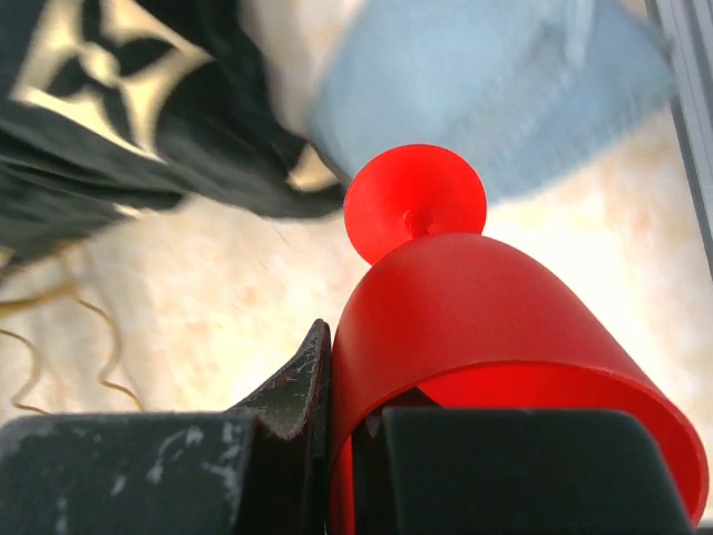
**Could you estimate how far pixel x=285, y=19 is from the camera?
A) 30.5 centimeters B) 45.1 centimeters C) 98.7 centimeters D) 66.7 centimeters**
B

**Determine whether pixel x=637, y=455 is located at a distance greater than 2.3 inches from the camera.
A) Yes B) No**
B

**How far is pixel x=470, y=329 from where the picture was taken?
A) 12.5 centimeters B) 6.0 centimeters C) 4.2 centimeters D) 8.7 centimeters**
D

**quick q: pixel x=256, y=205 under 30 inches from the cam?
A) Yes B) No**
A

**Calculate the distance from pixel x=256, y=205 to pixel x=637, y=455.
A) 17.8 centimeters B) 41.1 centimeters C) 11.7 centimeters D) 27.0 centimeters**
B

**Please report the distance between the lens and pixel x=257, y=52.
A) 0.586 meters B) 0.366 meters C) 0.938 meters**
B

